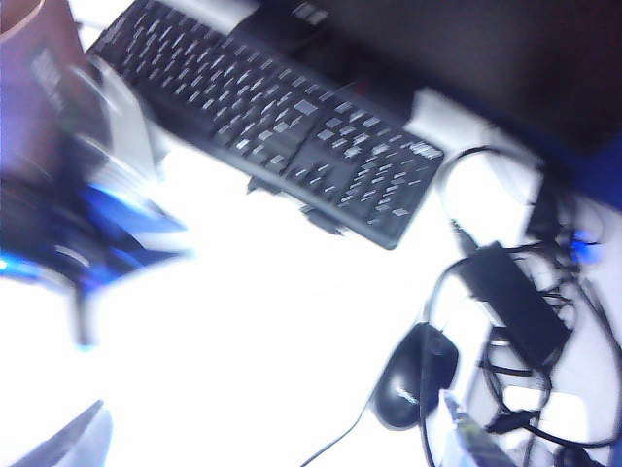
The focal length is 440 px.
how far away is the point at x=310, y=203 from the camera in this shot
Roughly 19.7 in.

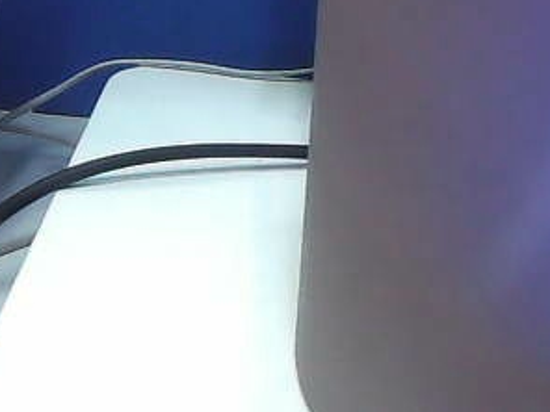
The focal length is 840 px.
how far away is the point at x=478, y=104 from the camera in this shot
Roughly 7.5 in.

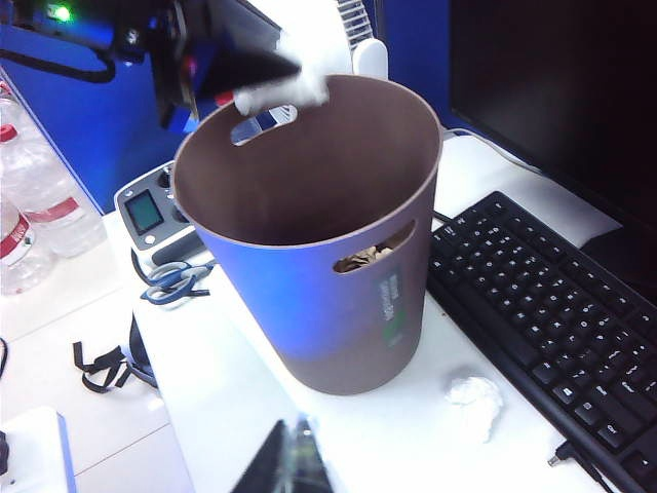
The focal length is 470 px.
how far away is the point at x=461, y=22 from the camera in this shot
Roughly 18.0 in.

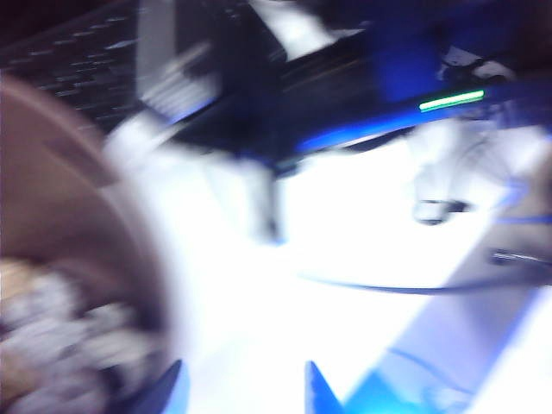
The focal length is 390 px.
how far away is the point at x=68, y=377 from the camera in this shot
Roughly 12.1 in.

